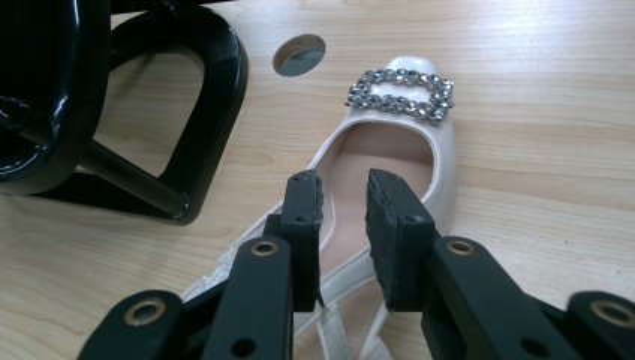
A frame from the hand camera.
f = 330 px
camera-to-spot at pixel (340, 200) distance (cm)	21.1
direct distance the spot at pixel (274, 230)–the spot at pixel (250, 146) (cm)	18.2
insole pixel	(382, 146)
